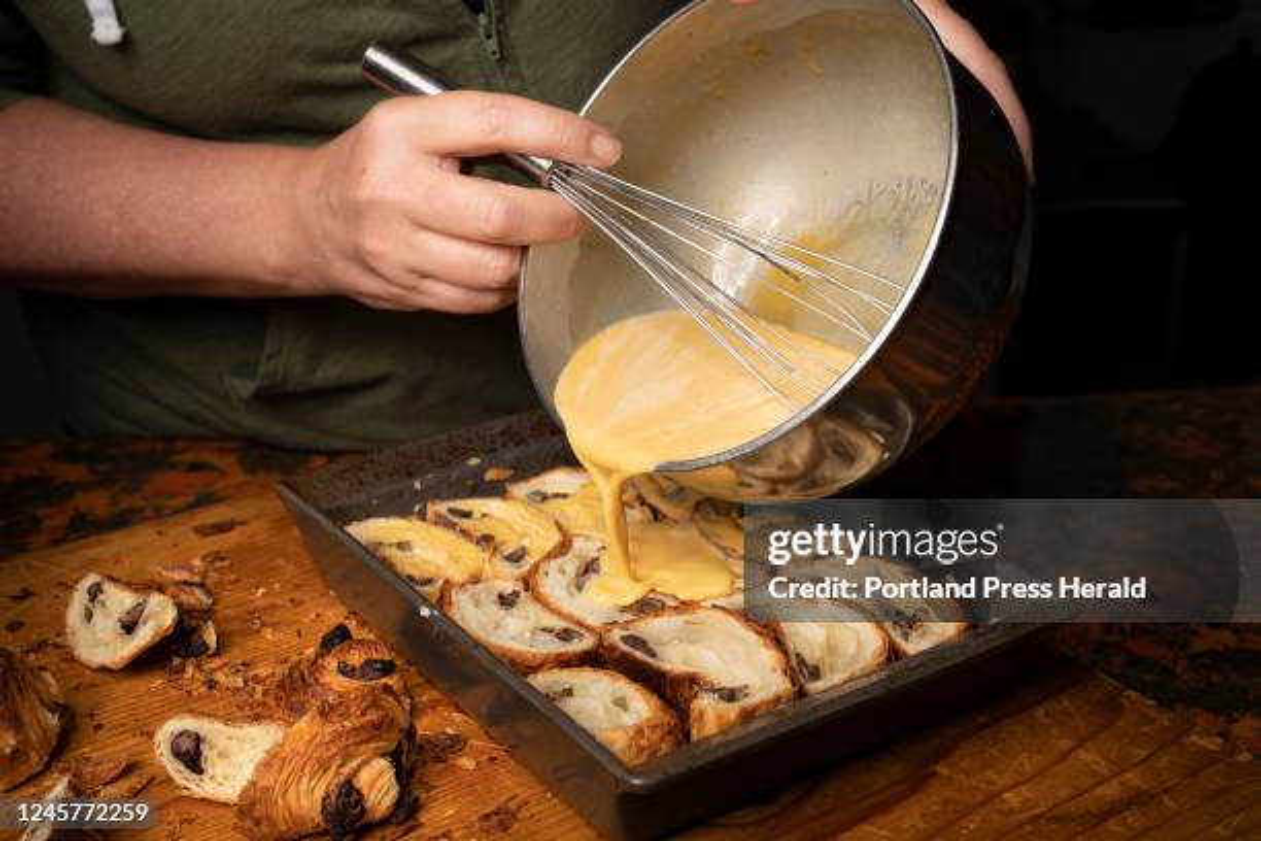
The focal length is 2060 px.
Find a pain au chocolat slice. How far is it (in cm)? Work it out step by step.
Location: (703, 664)
Endpoints: (604, 633), (794, 693)
Size in the image = √((794 − 604)² + (693 − 633)²) = 199 px
Real size ≈ 8.4 cm
Depth = focal length × real size ÷ size in the image = 2060 × 8.4 ÷ 199 = 87.0 cm
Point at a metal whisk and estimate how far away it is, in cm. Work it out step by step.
Location: (685, 248)
Endpoints: (363, 58), (870, 339)
Size in the image = √((870 − 363)² + (339 − 58)²) = 580 px
Real size ≈ 25.4 cm
Depth = focal length × real size ÷ size in the image = 2060 × 25.4 ÷ 580 = 90.2 cm
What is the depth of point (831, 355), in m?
0.880
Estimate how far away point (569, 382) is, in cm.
91.8
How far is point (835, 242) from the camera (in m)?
0.905
